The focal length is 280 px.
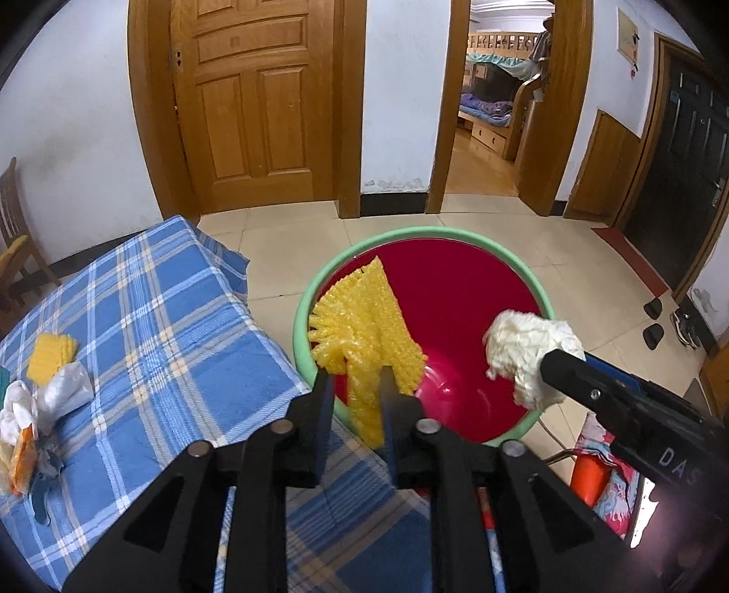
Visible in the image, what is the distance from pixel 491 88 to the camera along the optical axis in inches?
112.60

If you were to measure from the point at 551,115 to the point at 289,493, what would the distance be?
6.847ft

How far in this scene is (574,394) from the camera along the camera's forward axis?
99 mm

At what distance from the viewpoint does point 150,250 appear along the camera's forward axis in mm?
258

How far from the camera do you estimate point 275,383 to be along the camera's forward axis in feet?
0.53

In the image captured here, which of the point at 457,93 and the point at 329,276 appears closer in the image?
the point at 329,276

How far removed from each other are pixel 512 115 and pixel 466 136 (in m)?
1.01

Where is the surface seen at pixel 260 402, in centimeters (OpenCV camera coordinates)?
(-6.0, 6.0, 15.1)

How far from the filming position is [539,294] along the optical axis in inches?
9.43

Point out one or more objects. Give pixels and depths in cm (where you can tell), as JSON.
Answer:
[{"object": "yellow foam fruit net", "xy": [365, 329]}, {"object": "blue plaid cloth", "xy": [151, 319], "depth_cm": 18.8}, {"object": "paper ball", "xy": [524, 351], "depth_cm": 13.7}]

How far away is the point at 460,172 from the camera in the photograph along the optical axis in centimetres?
195.2

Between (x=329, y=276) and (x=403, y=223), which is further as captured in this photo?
(x=403, y=223)

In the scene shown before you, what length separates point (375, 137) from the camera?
106.6cm

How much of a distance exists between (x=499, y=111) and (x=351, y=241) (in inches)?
121.71

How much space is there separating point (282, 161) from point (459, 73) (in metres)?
0.97

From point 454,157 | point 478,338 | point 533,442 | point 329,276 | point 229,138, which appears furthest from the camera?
point 454,157

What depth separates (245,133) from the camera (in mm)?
1111

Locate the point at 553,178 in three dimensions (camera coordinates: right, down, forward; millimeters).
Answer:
(1240, -795, 1368)
